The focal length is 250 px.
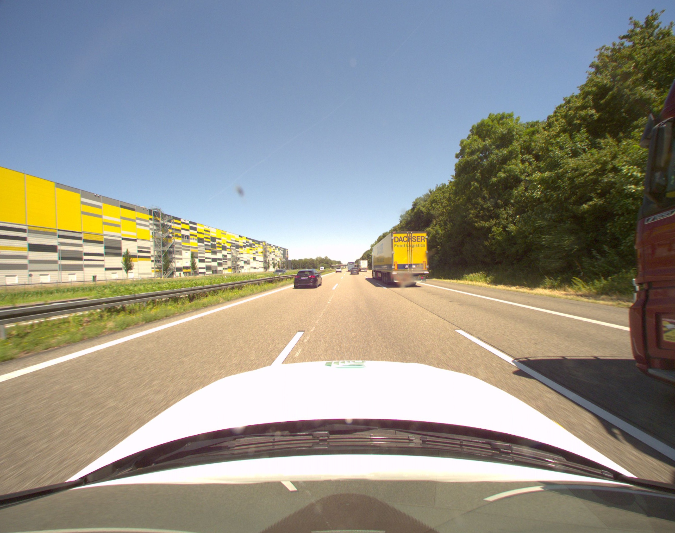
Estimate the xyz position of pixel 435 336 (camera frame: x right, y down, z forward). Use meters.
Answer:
(1.98, 1.50, 5.37)

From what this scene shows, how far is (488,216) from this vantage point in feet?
78.7

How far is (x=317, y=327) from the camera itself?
21.3 feet

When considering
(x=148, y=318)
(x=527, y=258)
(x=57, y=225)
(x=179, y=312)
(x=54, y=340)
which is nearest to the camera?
(x=54, y=340)

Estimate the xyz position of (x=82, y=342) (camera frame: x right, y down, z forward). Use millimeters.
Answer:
(-5709, 1688, 5549)

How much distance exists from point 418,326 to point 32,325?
11.0m

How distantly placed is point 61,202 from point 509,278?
107 meters

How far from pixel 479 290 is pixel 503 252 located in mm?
10809

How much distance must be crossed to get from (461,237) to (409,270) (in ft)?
54.4

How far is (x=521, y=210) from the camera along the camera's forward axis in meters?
22.6

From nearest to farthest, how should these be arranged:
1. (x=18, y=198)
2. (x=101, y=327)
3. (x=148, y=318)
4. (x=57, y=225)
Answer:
1. (x=101, y=327)
2. (x=148, y=318)
3. (x=18, y=198)
4. (x=57, y=225)

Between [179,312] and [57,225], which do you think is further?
[57,225]

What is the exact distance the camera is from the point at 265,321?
7.31m

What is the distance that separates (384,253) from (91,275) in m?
99.2

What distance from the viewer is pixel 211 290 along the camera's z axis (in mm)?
13881

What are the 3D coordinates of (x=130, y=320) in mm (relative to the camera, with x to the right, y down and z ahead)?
(-6085, 1575, 7251)

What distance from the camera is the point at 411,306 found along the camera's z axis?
31.6 ft

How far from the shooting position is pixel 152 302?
10021mm

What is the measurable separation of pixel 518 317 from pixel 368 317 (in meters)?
4.22

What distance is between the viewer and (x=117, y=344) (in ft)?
17.4

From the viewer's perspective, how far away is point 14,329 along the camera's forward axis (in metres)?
6.18

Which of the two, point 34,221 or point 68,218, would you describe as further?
point 68,218

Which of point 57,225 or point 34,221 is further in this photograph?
point 57,225
